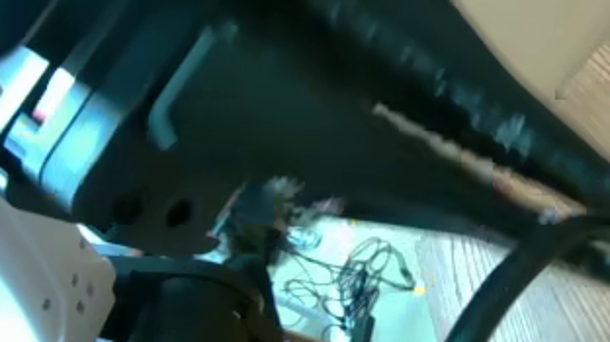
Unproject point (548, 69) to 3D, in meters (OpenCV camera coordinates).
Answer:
(0.353, -0.149, 0.882)

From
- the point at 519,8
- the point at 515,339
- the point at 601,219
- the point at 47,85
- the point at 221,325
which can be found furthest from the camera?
the point at 519,8

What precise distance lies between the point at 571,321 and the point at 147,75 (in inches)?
24.53

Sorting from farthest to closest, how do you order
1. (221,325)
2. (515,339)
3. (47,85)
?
(515,339) > (221,325) > (47,85)

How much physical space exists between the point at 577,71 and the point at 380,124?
2.861 ft

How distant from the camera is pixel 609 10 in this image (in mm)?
838

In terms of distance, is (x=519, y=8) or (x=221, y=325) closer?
(x=221, y=325)

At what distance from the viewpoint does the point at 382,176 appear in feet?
0.341

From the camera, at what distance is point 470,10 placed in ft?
2.772

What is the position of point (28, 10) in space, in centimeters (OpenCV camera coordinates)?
(-3.8, -2.2, 9.9)

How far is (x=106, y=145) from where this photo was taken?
109 millimetres

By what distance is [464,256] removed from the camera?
875 millimetres

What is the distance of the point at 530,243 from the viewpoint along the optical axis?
9.6cm

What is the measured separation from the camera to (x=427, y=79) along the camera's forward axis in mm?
102

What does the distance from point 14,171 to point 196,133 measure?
0.122ft

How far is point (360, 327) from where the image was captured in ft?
9.809

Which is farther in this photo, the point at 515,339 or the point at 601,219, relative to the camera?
the point at 515,339

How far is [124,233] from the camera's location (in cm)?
12.2

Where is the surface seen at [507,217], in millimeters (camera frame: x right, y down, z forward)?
(34, 8, 102)

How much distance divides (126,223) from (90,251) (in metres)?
0.212

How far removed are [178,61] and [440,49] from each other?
0.139ft

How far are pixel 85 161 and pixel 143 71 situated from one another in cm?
1.7

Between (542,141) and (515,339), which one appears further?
(515,339)
